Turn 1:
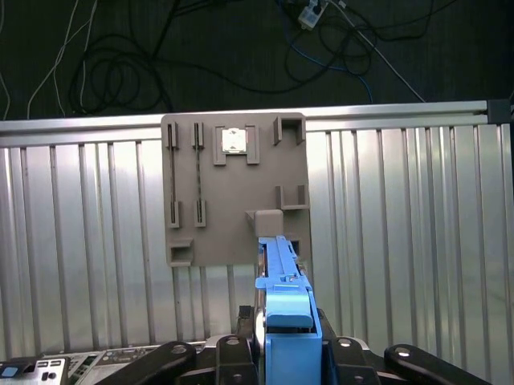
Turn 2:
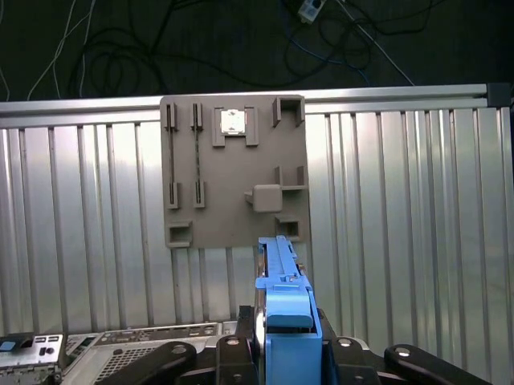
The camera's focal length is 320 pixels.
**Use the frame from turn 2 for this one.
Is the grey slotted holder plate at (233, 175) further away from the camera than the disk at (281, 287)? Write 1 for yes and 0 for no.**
1

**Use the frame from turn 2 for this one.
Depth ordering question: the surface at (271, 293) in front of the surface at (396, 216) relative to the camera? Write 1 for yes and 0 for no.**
1

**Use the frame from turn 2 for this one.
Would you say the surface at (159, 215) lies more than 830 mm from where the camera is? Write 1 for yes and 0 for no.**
0

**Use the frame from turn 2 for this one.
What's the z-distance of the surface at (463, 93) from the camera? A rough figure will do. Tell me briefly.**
Roughly 493 mm.

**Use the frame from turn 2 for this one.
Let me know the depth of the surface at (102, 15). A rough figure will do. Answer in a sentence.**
I'd estimate 1264 mm.

